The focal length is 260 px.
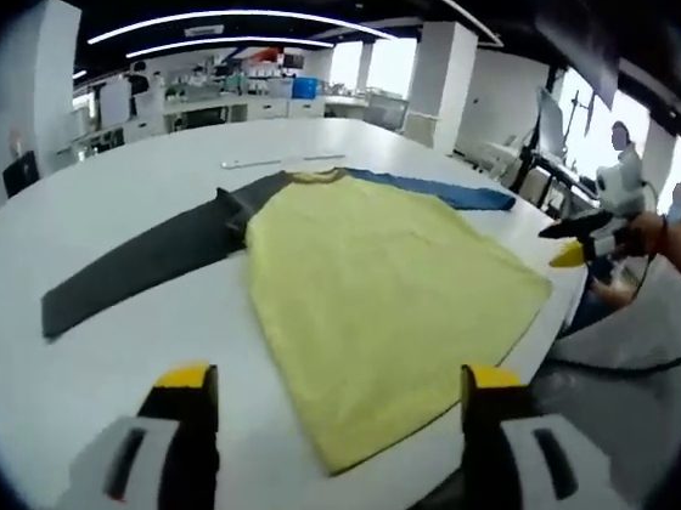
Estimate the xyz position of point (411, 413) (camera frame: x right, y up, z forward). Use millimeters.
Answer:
(53, -115, 156)

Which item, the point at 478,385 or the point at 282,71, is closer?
the point at 478,385

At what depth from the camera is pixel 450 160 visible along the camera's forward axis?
0.79 m

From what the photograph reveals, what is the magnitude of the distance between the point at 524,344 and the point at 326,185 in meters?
0.39

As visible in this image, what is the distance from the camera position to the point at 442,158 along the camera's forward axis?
2.595ft

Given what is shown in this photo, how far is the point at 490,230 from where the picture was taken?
408mm

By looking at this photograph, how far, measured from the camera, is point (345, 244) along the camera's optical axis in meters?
0.31

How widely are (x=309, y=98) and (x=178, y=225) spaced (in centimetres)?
263.4

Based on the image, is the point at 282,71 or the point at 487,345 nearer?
the point at 487,345

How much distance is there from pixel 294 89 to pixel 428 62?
2770mm

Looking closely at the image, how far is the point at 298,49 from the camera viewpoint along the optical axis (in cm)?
528.7

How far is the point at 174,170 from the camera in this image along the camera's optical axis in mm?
466

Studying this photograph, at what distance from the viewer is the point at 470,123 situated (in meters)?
4.28

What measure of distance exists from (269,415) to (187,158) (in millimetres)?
624

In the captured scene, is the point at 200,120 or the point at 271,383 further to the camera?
the point at 200,120

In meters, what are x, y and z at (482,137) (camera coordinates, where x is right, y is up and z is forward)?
(2.833, 2.361, 4.179)

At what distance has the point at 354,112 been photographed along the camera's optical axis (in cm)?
291.3

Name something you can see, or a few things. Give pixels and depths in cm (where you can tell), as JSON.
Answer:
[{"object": "large white round table", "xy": [95, 207]}, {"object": "yellow shirt", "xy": [387, 285], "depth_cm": 26.1}]
